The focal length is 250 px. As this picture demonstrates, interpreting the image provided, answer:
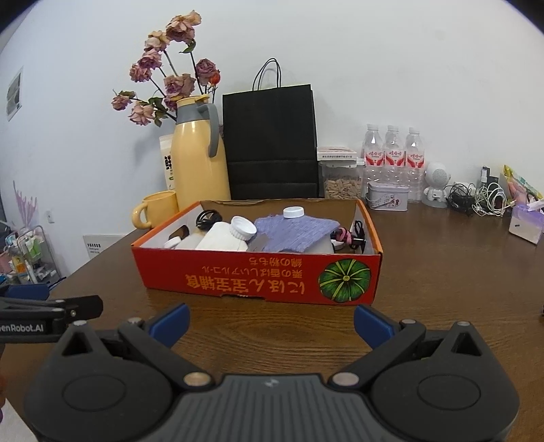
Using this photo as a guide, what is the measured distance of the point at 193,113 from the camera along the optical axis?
0.52 metres

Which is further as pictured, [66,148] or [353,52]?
[66,148]

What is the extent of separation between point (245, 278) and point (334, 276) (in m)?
0.10

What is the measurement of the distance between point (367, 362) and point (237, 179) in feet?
2.21

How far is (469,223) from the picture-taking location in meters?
0.50

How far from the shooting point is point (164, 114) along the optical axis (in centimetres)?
61.0

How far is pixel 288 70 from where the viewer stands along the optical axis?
61.9cm

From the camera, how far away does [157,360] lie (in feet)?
0.20

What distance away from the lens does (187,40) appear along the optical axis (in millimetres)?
411

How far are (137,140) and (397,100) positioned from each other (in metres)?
0.92

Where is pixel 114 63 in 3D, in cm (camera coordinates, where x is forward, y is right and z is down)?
(68.4, -65.7, -75.9)

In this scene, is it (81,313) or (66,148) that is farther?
(66,148)

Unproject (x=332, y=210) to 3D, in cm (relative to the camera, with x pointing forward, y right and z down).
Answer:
(46.8, 11.4, -6.6)

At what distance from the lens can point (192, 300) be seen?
319 mm

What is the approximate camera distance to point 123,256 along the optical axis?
46.4 centimetres

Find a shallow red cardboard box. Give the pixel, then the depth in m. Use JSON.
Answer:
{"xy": [258, 272], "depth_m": 0.288}

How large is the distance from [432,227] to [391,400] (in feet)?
1.84

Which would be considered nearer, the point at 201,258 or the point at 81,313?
the point at 81,313
